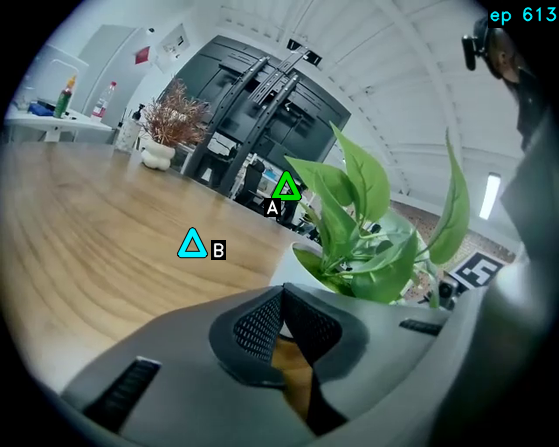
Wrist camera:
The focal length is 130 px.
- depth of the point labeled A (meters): 3.86
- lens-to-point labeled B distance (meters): 0.18
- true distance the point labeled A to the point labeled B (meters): 3.87
